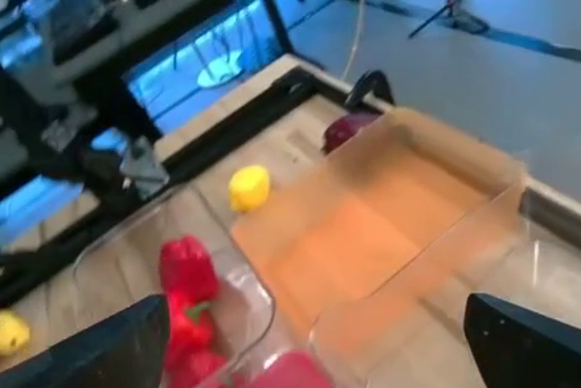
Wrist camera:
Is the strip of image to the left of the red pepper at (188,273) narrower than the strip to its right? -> yes
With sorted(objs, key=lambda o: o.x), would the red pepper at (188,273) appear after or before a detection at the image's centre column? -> before
